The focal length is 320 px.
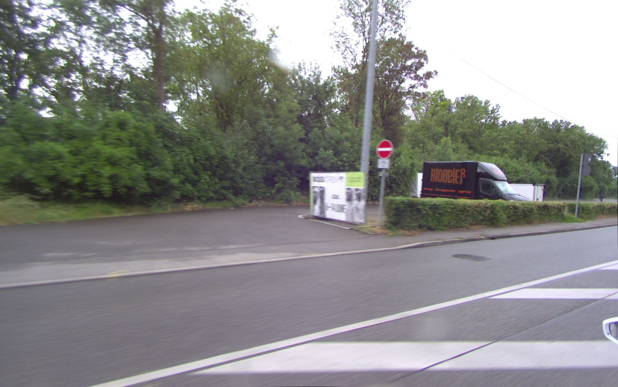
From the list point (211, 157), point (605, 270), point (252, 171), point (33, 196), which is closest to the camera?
point (605, 270)

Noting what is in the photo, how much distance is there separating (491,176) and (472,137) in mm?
54330

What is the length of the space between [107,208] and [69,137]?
3.57 meters

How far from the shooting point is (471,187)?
18.6 meters

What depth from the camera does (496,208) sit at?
13.5 meters

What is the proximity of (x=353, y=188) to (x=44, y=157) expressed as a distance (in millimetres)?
11875

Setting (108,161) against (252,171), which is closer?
(108,161)

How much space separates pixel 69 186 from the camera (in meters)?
13.3

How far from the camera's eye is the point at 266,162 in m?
23.2

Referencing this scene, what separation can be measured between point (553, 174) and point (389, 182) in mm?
64892

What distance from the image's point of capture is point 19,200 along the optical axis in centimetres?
1207

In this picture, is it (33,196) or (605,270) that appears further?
(33,196)

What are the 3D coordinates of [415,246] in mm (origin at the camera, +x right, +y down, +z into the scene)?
(2853, 1336, 8654)

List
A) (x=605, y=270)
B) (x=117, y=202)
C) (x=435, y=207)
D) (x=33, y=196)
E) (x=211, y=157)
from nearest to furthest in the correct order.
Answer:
(x=605, y=270) → (x=435, y=207) → (x=33, y=196) → (x=117, y=202) → (x=211, y=157)

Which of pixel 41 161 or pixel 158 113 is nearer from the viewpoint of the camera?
pixel 41 161

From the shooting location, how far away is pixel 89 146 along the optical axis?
13.2 m

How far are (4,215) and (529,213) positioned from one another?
21.3 meters

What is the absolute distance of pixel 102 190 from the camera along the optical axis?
543 inches

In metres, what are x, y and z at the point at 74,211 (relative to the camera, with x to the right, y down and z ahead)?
(-9.19, 0.59, 12.27)

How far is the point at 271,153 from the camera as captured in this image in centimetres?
2514

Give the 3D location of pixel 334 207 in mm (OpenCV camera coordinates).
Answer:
(915, 453, 12310)

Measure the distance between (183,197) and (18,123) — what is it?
286 inches

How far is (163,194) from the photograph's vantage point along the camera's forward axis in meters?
16.0
